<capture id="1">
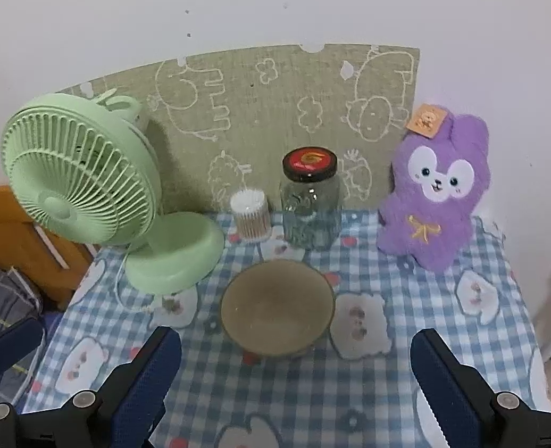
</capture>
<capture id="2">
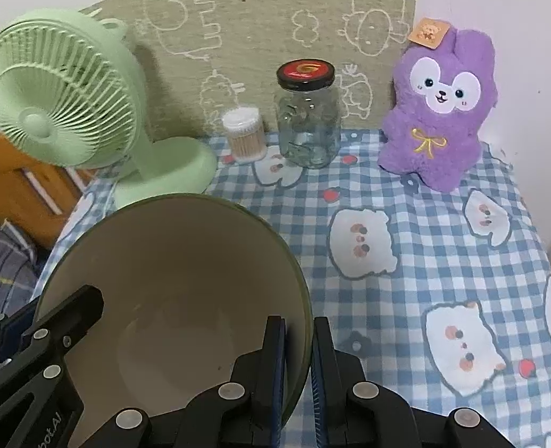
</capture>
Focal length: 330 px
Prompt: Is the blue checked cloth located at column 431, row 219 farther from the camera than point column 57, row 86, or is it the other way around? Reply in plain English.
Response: Of the blue checked cloth located at column 431, row 219 and point column 57, row 86, the one farther from the camera is the blue checked cloth located at column 431, row 219.

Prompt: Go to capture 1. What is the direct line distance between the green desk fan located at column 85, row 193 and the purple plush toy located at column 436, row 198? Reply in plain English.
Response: The distance from the green desk fan located at column 85, row 193 to the purple plush toy located at column 436, row 198 is 40.3 cm.

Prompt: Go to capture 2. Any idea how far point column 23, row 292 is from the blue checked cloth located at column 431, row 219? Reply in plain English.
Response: The distance separating point column 23, row 292 and the blue checked cloth located at column 431, row 219 is roughly 97.5 cm.

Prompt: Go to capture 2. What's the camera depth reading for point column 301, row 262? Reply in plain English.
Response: Looking through the camera, point column 301, row 262 is about 36.3 cm away.

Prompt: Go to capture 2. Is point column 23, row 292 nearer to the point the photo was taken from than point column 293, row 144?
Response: No

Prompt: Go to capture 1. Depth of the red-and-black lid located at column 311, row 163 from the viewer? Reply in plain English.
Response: The distance between the camera and the red-and-black lid located at column 311, row 163 comes out to 41.3 cm.

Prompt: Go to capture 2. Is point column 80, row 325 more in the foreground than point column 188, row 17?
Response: Yes

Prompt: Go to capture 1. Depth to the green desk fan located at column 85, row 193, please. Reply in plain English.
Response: Looking through the camera, the green desk fan located at column 85, row 193 is about 28.4 cm away.

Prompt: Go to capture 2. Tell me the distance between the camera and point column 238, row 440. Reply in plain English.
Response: The estimated depth of point column 238, row 440 from the camera is 6.3 cm.

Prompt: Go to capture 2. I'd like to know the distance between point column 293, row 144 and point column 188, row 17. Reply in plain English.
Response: A straight line from point column 293, row 144 to point column 188, row 17 would be 24.0 cm long.

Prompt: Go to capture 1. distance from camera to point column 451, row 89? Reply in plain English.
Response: Point column 451, row 89 lies at roughly 37.8 cm from the camera.

